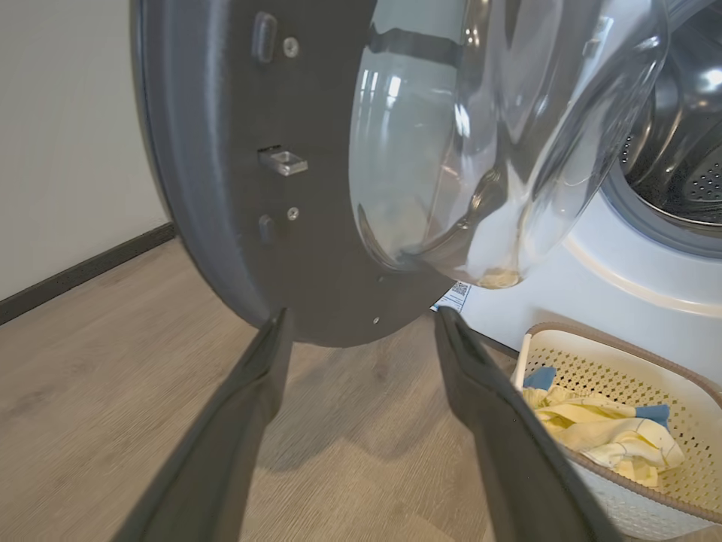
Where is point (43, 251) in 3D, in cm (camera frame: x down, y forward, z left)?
(-3.8, 72.2, 63.6)

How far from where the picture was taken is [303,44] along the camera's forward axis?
0.142 m

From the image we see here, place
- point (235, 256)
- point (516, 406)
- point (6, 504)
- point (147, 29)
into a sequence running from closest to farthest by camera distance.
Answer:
point (516, 406), point (147, 29), point (235, 256), point (6, 504)

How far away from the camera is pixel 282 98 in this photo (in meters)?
0.149

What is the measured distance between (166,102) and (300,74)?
0.053 metres

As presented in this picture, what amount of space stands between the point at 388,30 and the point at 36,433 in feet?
2.417

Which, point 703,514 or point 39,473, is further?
point 39,473

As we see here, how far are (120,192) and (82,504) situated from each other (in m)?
0.591

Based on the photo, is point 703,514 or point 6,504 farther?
point 6,504

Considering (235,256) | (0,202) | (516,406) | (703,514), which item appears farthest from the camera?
(0,202)

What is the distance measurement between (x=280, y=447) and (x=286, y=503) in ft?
0.263

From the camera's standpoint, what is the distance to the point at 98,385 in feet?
2.046

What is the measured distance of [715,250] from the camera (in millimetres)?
444

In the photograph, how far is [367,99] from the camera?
7.17 inches

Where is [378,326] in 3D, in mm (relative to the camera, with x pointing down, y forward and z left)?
(53, 348, -17)

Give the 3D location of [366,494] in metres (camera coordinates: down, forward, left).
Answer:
(0.312, 0.513, -0.008)

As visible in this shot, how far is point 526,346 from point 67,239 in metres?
0.889

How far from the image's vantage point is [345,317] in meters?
0.291

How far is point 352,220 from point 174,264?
786mm

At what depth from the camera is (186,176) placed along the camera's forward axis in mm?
154

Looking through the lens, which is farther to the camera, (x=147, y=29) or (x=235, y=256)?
(x=235, y=256)

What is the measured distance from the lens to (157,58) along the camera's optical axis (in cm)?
12.8

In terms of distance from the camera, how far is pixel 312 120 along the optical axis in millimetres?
165
